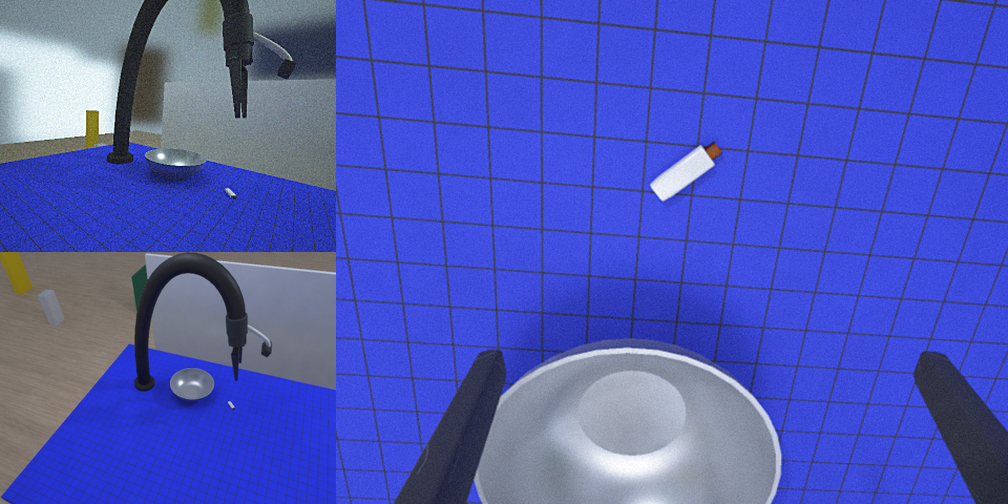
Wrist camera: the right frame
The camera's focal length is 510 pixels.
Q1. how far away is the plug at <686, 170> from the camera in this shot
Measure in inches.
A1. From where the picture was taken, the plug at <686, 170> is about 11.0 in away.

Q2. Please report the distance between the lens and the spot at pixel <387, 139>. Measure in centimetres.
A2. The depth of the spot at pixel <387, 139> is 27.3 cm.

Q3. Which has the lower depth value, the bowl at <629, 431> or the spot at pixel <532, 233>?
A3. Of the bowl at <629, 431> and the spot at pixel <532, 233>, the one in front from the camera's view is the spot at pixel <532, 233>.

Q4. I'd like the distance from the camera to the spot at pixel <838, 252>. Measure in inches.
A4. Looking through the camera, the spot at pixel <838, 252> is about 12.2 in away.

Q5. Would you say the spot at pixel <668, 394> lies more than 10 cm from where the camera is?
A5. yes

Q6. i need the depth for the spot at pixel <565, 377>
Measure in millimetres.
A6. The spot at pixel <565, 377> has a depth from the camera of 327 mm.

